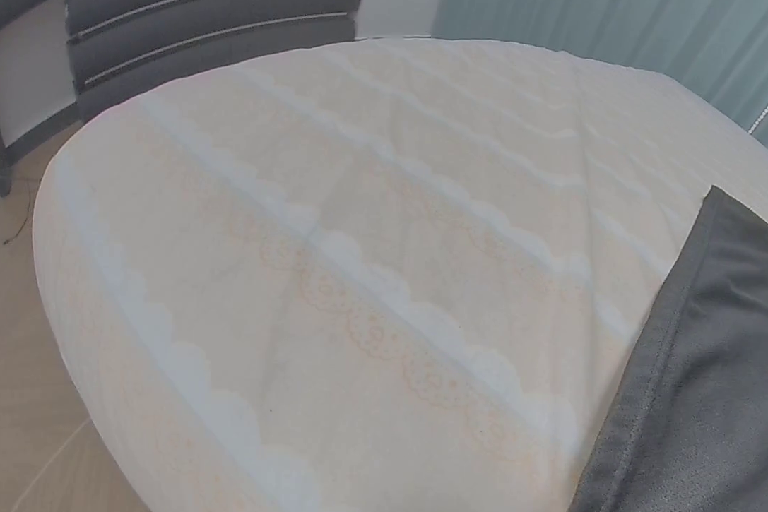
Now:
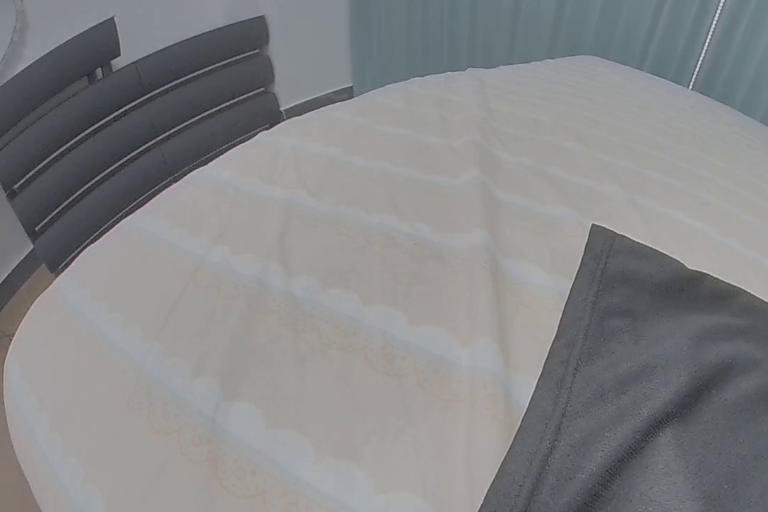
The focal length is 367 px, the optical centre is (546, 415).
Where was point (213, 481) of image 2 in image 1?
[293, 290]
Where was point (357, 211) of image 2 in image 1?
[465, 127]
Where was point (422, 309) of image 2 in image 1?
[523, 218]
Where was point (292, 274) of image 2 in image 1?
[403, 153]
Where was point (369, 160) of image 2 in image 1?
[475, 92]
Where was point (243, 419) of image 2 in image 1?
[339, 246]
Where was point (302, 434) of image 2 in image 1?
[400, 275]
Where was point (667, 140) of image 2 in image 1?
[726, 168]
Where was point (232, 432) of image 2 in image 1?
[325, 254]
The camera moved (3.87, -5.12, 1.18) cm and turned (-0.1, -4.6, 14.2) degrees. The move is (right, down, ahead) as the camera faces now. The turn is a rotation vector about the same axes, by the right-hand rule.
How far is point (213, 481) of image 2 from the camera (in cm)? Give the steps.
Same point in image 1: (293, 290)
Lens distortion: too large to triangulate
Depth by eye: about 11.5 cm
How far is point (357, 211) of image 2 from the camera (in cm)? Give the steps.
Same point in image 1: (465, 127)
Lens distortion: too large to triangulate
Depth by eye: about 21.3 cm
